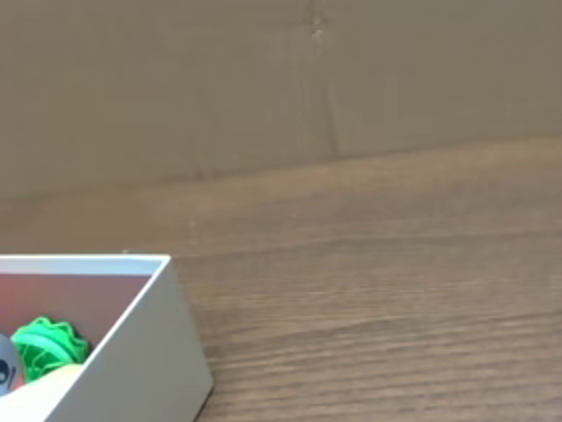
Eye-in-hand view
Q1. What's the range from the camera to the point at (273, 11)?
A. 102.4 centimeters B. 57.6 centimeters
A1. B

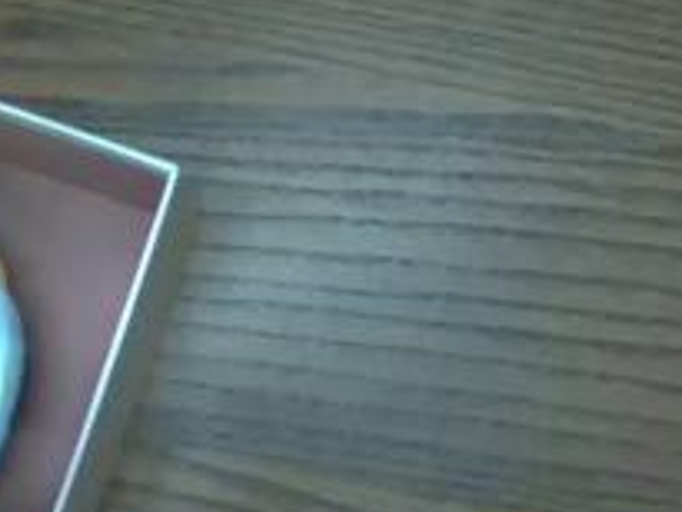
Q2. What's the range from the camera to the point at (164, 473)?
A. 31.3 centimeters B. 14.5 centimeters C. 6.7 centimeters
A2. A

